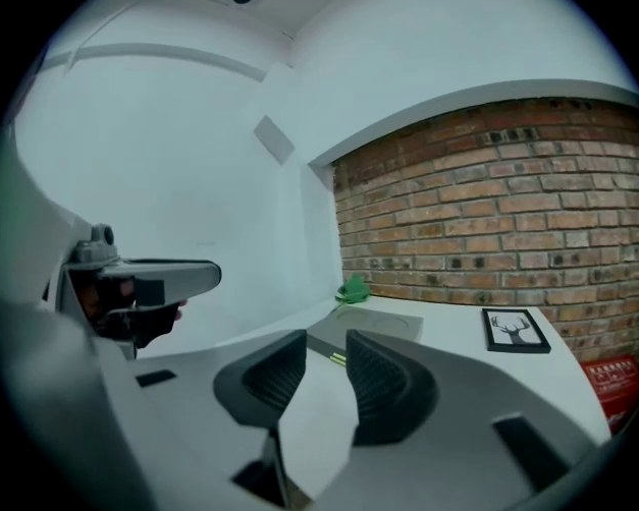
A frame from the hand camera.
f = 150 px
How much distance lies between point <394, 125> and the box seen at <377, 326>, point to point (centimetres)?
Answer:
About 66.7 centimeters.
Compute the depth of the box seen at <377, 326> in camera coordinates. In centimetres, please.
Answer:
About 32.5 centimeters.
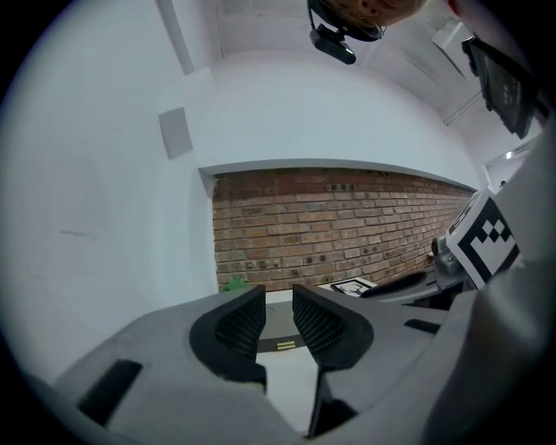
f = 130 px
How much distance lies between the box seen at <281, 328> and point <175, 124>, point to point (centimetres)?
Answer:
About 88.4 centimeters.
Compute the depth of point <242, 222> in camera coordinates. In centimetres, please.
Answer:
About 70.2 centimeters.
